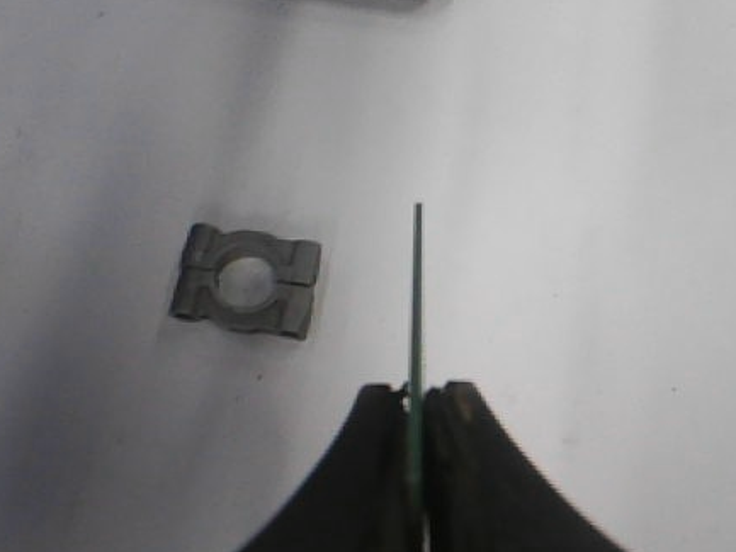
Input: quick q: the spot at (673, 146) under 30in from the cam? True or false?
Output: true
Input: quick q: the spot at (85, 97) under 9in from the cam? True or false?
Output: false
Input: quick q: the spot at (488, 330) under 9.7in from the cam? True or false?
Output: false
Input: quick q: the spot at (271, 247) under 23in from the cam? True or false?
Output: true
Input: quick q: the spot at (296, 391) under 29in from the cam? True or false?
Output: true
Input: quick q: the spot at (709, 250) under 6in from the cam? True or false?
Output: false
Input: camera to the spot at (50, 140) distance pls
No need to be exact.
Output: Looks like 14in.
